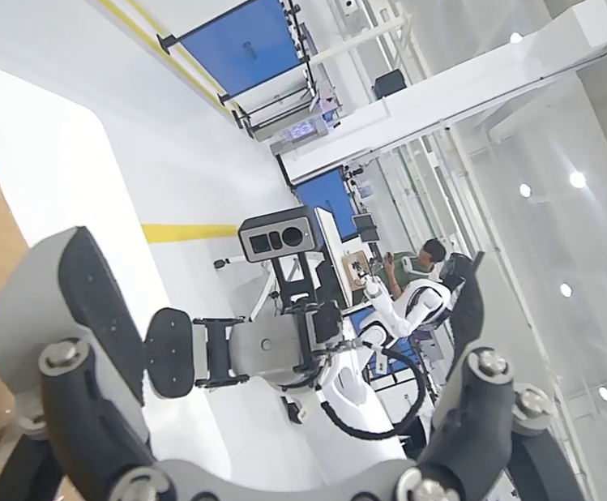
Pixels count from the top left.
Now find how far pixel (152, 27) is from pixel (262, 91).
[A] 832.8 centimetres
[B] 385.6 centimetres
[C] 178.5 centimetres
[C]
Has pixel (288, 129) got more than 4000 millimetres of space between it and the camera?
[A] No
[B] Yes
[B]
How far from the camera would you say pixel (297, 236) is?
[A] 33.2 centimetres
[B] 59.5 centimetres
[A]
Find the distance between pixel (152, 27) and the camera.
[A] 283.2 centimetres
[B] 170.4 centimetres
[A]
